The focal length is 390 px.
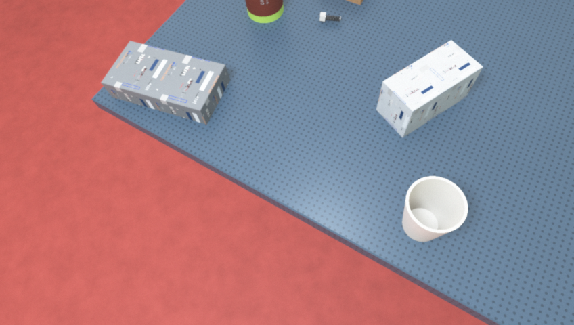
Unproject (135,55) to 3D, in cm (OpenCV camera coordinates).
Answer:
(-24.9, -17.6, 64.0)

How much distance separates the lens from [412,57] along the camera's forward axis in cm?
64.7

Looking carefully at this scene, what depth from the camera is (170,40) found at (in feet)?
2.31

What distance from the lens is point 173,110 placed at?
612mm

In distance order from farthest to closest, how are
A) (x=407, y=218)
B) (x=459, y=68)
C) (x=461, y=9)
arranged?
(x=461, y=9) → (x=459, y=68) → (x=407, y=218)

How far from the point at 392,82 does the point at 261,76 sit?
0.732ft

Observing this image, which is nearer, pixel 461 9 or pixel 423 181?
pixel 423 181

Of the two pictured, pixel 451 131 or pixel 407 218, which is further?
pixel 451 131

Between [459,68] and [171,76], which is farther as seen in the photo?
[171,76]

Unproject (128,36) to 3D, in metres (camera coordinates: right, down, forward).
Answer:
(-0.717, -0.570, 1.765)

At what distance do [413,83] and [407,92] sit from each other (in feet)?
0.06

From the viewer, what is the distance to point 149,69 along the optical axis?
624 mm

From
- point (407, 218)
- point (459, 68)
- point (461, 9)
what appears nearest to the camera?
point (407, 218)

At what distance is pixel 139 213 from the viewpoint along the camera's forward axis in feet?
4.51

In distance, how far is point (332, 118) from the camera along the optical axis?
604mm

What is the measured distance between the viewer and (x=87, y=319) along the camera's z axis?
1.23 metres

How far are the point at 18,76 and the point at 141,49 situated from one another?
143.0 centimetres

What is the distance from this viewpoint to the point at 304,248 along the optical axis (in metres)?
1.28

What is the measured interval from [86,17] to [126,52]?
1470mm

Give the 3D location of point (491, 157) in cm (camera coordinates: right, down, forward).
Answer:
(29.3, -0.7, 55.6)

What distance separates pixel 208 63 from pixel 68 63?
1.41m

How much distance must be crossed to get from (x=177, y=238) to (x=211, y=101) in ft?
2.75

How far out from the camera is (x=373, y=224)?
0.53 meters
